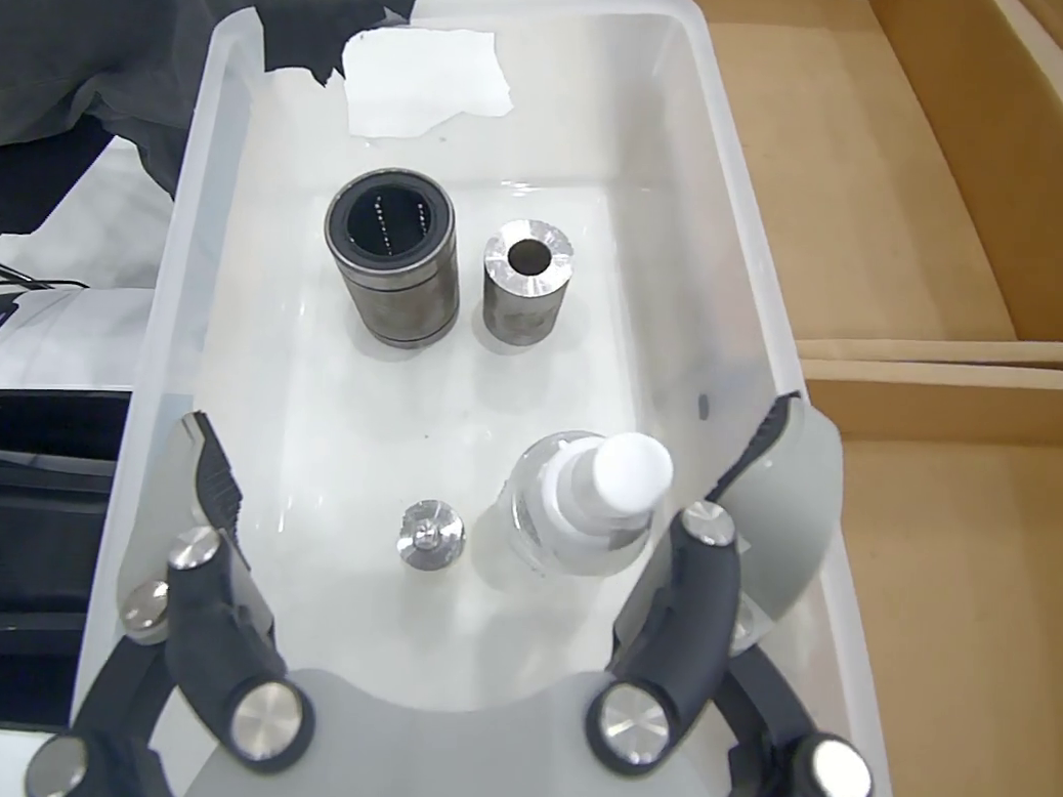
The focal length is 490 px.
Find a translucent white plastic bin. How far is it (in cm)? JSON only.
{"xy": [614, 144], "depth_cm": 25.5}
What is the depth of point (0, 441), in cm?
54.5
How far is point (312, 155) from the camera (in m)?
0.258
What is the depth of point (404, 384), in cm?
24.4
